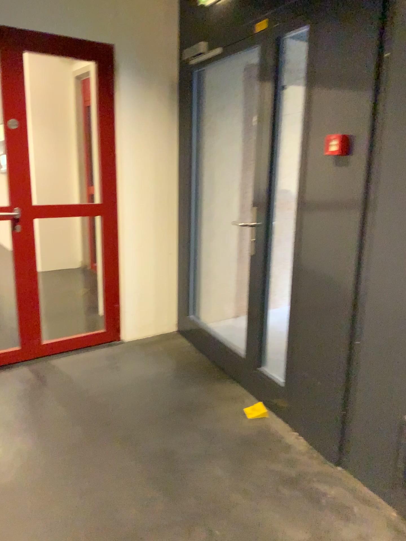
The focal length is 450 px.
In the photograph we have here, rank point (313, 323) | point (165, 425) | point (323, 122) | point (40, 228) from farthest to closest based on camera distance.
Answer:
point (40, 228) > point (165, 425) > point (313, 323) > point (323, 122)

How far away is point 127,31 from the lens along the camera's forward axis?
3053 millimetres

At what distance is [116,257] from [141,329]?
61 cm

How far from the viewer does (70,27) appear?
2879mm

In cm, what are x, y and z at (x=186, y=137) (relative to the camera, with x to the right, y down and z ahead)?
(-14, -101, 346)

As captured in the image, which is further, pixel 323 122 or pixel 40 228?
pixel 40 228

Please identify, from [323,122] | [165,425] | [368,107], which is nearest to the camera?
[368,107]

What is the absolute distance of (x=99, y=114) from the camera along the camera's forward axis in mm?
3490

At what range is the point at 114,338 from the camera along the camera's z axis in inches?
140

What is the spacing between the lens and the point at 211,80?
3492 millimetres

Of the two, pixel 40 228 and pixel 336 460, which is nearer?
pixel 336 460

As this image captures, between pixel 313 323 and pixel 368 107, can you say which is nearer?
pixel 368 107

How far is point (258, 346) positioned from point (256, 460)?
2.51 ft

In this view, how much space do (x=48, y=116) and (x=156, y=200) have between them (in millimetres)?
944

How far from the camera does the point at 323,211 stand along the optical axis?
213 centimetres

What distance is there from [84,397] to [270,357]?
44.9 inches

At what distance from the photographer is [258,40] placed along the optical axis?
2.56 metres

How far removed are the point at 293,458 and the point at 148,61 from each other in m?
2.71

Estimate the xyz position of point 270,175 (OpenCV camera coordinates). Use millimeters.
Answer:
(379, -530, 2553)

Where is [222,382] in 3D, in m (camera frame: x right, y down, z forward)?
(0.12, 0.75, 2.97)

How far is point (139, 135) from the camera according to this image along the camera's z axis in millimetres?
3246

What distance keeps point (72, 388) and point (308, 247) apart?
1.69 metres

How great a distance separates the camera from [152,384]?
290cm
